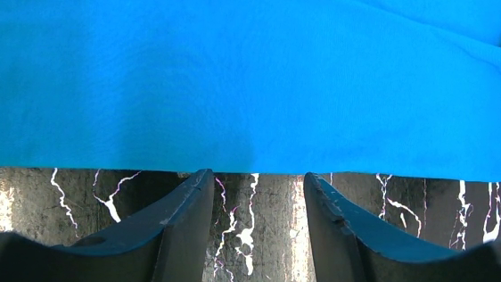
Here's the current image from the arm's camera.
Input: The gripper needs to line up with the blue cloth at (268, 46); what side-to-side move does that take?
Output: It comes to 0.004 meters right.
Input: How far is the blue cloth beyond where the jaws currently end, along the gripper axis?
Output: About 0.096 meters, forward only.
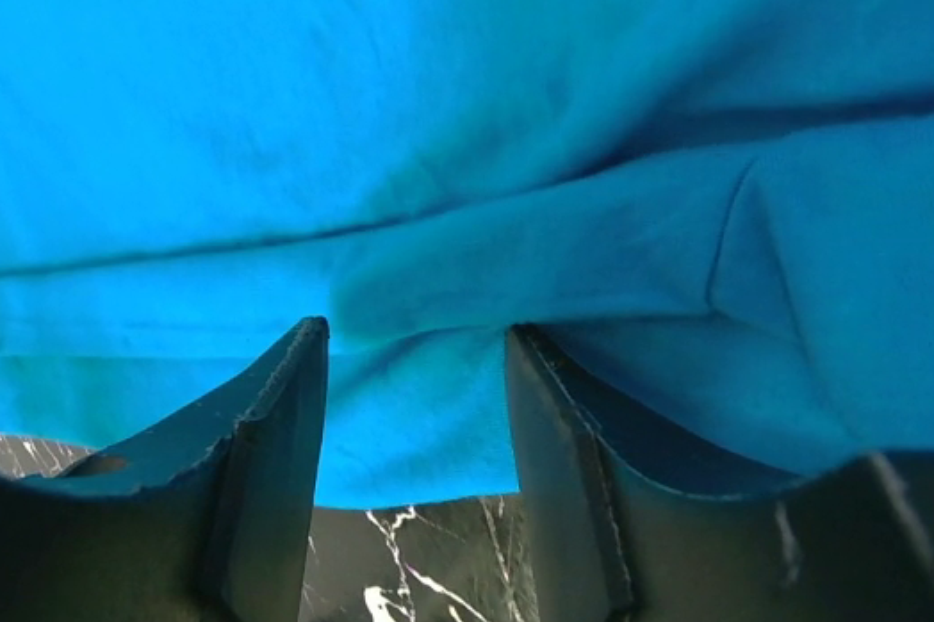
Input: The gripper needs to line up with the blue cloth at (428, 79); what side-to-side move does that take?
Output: It comes to 0.003 meters right.
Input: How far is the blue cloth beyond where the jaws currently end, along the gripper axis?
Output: About 0.034 meters, forward only.
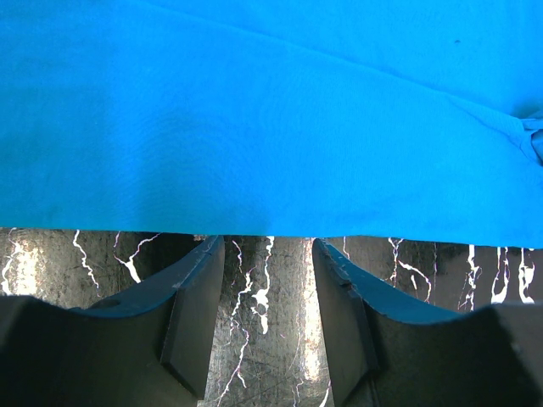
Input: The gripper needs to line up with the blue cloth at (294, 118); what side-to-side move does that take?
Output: It comes to 0.015 meters right.
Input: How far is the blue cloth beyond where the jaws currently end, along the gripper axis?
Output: About 0.094 meters, forward only.
